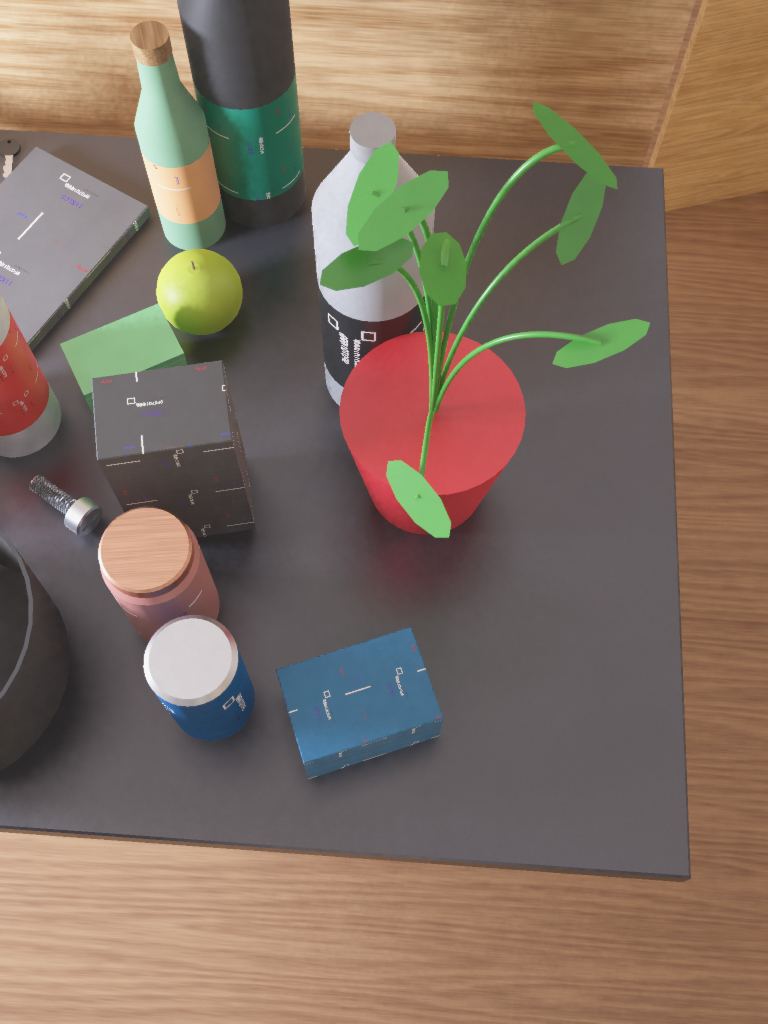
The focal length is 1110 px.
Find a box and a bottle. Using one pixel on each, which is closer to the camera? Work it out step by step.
Box: at (360, 702), depth ~ 82.1 cm
Bottle: at (175, 145), depth ~ 93.0 cm
Depths: 82.1 < 93.0
Closer to the camera: box
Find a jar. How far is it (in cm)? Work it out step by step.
Location: (156, 569)
Edge pixels: (130, 510), (173, 618)
Apparent span = sqrt((173 - 130)**2 + (618 - 510)**2) = 116 px
True span ~ 8.8 cm
Distance = focal length * true span / apparent span = 1110 * 8.8 / 116 = 84.2 cm
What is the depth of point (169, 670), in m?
0.77
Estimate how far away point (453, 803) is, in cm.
85.4
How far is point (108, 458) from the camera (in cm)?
78.8
